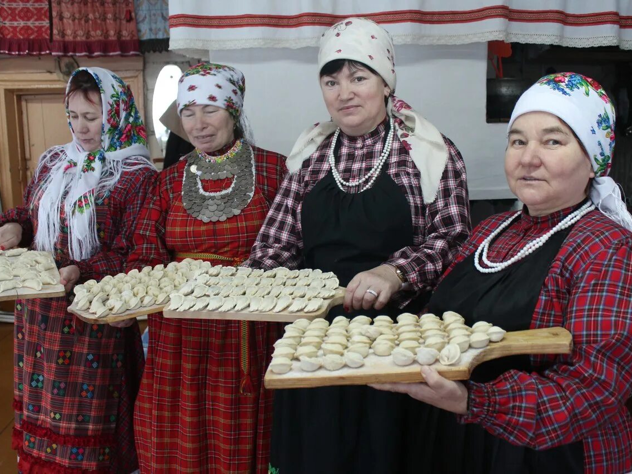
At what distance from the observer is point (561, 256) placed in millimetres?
1137

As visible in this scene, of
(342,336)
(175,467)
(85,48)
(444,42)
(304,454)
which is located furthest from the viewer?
(85,48)

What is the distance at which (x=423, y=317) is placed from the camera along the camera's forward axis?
125 cm

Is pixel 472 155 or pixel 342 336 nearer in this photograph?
pixel 342 336

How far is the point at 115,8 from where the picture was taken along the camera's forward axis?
413cm

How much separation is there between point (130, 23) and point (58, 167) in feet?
7.65

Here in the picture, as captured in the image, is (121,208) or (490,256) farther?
(121,208)

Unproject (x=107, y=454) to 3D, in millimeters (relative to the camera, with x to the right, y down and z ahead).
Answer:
(-797, 832, 2177)

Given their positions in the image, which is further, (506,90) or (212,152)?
(506,90)

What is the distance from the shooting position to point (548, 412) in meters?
1.00

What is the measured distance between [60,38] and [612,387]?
4402mm

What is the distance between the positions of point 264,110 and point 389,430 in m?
1.95

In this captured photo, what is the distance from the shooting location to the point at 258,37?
2.70m

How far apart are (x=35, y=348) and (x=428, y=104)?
211 cm

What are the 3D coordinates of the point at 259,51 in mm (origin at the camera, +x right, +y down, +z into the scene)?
(-287, -948, 2902)

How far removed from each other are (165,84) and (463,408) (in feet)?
13.5

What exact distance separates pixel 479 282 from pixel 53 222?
166 cm

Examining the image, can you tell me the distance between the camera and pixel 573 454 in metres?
1.11

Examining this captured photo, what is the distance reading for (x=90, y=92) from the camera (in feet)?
7.15

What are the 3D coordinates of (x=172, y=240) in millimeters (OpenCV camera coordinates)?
(-509, 12, 2011)

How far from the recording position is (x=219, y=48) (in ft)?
8.96

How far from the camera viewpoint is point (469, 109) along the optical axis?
290 cm

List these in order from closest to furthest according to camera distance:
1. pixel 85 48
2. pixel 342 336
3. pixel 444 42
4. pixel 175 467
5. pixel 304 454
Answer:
pixel 342 336, pixel 304 454, pixel 175 467, pixel 444 42, pixel 85 48
